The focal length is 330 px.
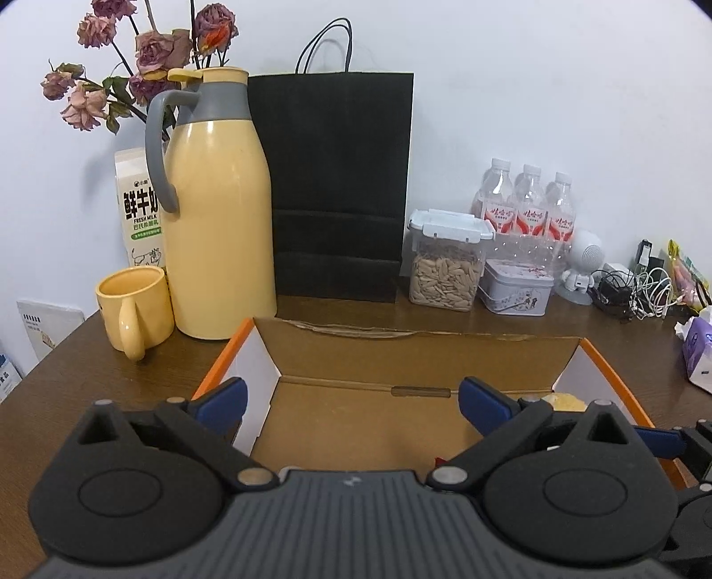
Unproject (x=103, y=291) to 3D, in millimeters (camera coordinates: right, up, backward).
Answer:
(-310, 9, -326)

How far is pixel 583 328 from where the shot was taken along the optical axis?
442 millimetres

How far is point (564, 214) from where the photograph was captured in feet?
1.588

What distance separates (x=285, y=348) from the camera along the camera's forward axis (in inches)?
11.88

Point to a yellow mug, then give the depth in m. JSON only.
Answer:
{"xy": [134, 307], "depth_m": 0.301}

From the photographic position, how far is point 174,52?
0.282m

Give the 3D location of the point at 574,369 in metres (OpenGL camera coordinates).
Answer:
(0.223, -0.072, -0.278)

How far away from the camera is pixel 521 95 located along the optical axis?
44.2cm

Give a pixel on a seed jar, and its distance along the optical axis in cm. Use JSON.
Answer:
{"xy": [447, 263], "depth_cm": 44.7}

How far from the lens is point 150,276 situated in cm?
37.5

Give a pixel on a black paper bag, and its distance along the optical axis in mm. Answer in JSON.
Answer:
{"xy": [338, 187], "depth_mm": 435}

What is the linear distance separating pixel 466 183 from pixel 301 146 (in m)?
0.285

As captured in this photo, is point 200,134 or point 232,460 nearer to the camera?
point 232,460

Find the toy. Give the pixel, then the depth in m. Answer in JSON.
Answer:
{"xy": [565, 401], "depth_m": 0.216}

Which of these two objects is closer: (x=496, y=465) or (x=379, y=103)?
(x=496, y=465)

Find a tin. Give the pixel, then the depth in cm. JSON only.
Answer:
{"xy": [516, 287], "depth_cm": 45.3}

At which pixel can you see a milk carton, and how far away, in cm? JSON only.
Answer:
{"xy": [140, 209], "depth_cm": 39.5}

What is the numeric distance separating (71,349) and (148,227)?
0.682 ft

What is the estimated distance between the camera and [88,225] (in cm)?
58.7

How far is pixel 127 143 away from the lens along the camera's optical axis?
51.0 centimetres

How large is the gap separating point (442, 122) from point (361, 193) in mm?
208

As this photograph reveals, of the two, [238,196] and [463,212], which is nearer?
[238,196]

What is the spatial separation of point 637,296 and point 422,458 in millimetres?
604
